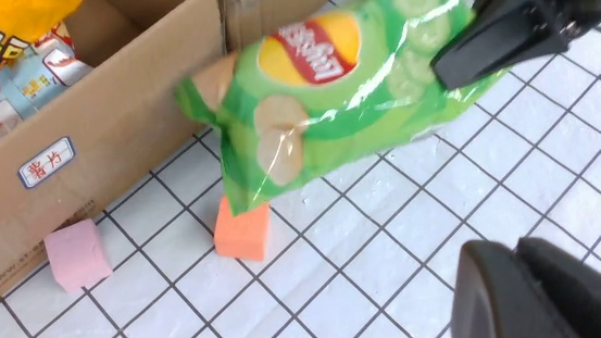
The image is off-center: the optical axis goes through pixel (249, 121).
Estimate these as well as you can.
Q: Find the packet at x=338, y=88 in the camera frame (x right, y forward, z up) and report its coordinates in centimetres.
A: 5.5, 40.2, 2.0
